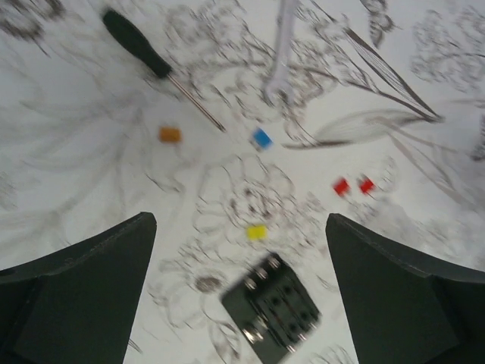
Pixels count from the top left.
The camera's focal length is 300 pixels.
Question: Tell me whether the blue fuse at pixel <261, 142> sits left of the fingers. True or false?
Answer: False

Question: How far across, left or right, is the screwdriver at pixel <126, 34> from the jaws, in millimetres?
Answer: For the screwdriver at pixel <126, 34>: 96 millimetres to the left.

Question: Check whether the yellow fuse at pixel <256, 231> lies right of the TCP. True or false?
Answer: True

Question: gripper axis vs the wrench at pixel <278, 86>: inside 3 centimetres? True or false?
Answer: False

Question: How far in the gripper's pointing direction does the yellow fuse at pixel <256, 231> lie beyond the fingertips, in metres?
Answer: 0.068 metres.

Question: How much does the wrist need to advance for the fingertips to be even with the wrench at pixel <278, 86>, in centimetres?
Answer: 20.7 centimetres from the fingertips.

